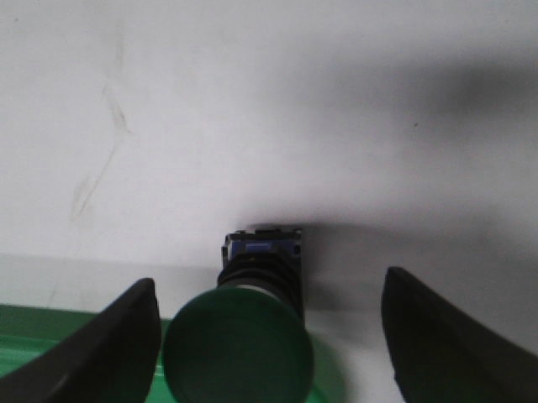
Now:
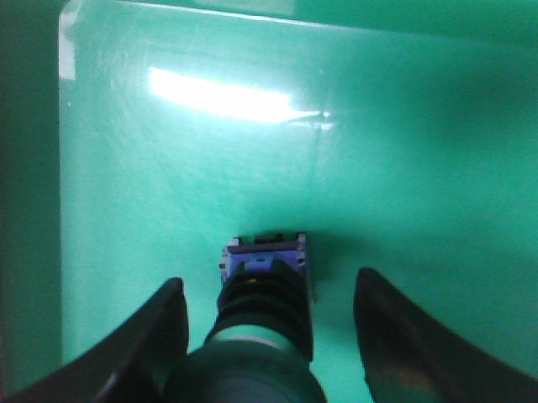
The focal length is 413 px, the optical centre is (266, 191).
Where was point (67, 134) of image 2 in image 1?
out of view
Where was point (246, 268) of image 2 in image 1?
moved
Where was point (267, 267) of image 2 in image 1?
moved
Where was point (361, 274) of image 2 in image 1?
on the gripper
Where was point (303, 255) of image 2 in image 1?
moved
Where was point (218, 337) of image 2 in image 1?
on the gripper
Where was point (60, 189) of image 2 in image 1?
out of view
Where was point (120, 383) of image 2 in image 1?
on the gripper
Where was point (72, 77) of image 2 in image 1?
out of view
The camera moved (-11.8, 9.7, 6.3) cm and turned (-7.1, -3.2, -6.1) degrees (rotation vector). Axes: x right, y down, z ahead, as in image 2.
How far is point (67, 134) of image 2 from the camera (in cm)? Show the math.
Same point in image 1: out of view, so can't triangulate
Depth ≈ 17.4 cm
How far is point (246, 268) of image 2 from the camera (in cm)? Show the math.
Same point in image 1: it moved, so can't triangulate
Depth ≈ 13.3 cm
